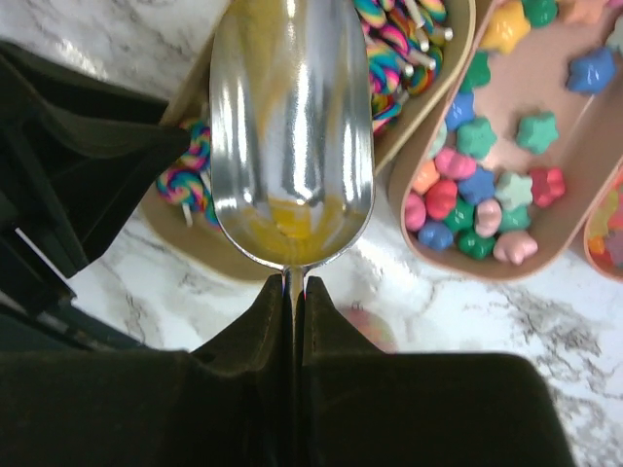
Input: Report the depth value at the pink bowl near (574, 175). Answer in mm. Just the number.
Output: 221
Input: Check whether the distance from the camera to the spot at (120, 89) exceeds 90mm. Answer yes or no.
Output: yes
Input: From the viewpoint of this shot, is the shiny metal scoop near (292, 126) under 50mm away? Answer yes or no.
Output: no
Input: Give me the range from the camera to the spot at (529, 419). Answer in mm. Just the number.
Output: 31
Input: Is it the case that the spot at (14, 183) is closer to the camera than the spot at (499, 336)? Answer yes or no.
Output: yes
